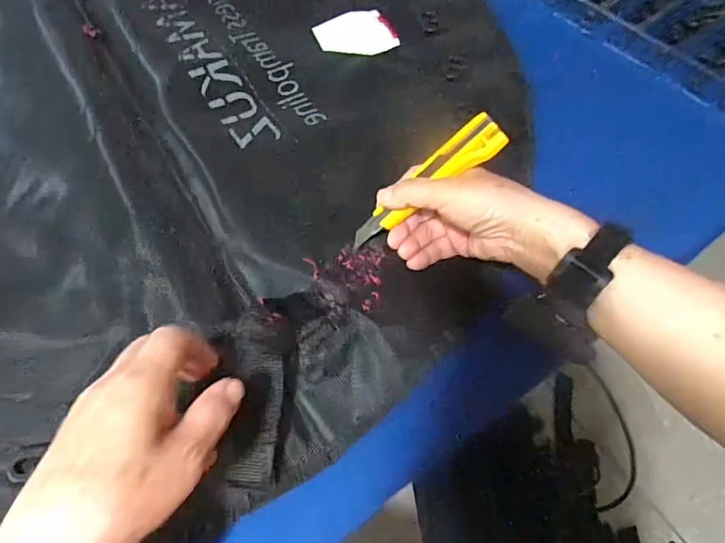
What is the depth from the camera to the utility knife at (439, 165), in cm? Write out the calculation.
Opposite edges: (353, 249), (498, 125)
Real size across the line of sight ≈ 16.4 cm
Apparent size = √((498 − 353)² + (249 − 125)²) = 191 px
Focal length ≈ 480 px
Distance from the camera = focal length × real size ÷ apparent size = 480 × 16.4 ÷ 191 = 41.2 cm
